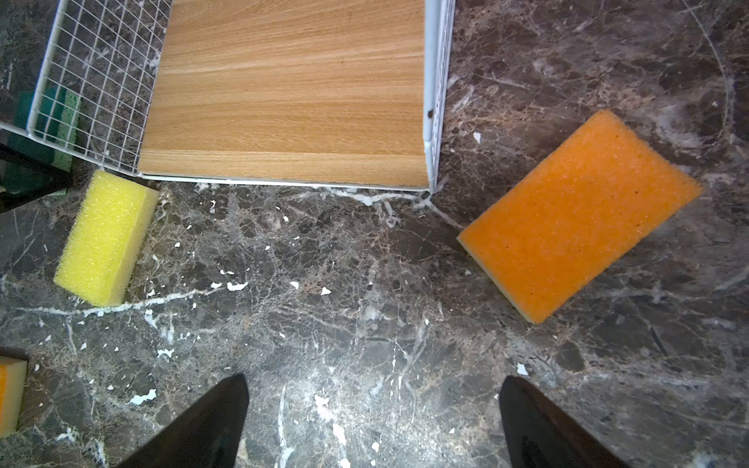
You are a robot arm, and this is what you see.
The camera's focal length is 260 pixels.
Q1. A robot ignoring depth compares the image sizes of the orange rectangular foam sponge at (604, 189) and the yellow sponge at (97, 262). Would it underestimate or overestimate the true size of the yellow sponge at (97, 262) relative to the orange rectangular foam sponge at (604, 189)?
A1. Underestimate

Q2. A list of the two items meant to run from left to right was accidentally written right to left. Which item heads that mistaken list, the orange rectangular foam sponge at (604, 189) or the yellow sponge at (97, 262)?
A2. The orange rectangular foam sponge

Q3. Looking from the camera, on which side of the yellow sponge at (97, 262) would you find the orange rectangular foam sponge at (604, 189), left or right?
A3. Right

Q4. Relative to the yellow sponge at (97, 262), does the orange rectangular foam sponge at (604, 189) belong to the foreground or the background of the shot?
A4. The foreground

